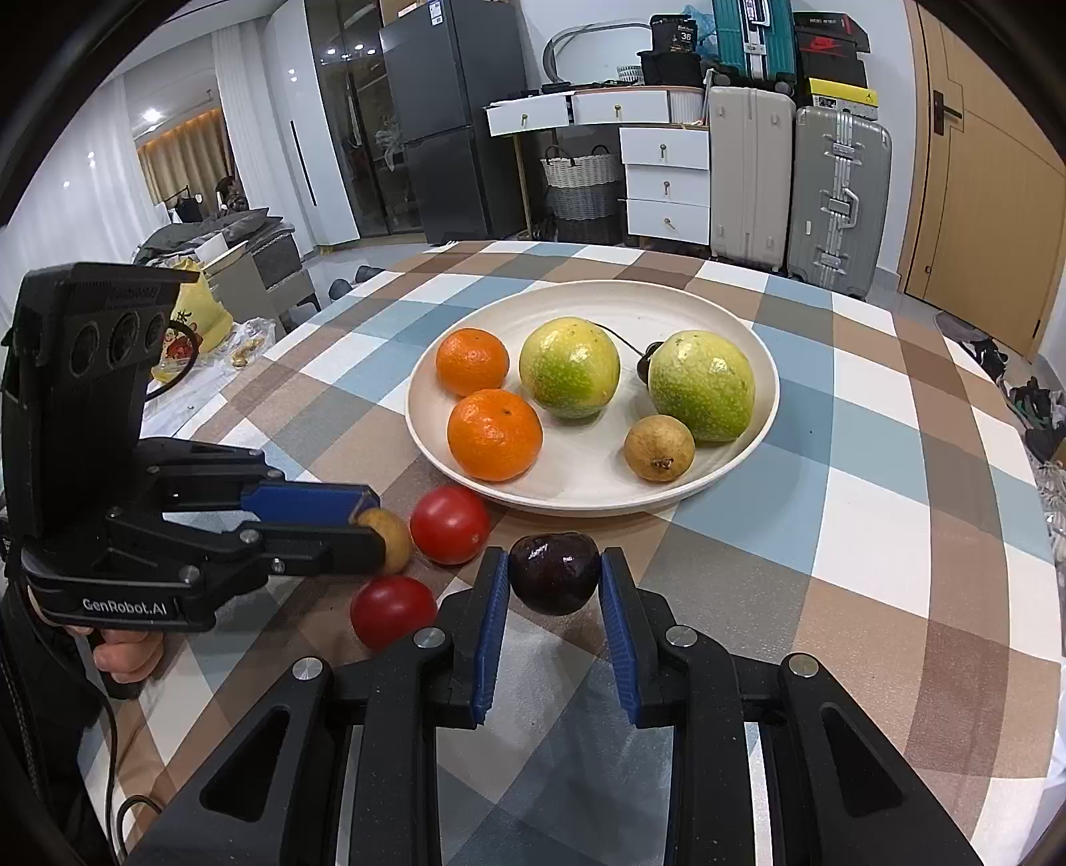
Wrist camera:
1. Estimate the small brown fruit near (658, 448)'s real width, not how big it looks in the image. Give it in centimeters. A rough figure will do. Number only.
3
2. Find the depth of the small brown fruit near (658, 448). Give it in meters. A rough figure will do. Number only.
0.16
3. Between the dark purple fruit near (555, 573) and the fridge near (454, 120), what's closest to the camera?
dark purple fruit
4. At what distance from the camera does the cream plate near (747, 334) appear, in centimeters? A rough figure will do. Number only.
21
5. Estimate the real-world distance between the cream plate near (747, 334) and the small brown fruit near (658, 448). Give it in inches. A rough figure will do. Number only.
4
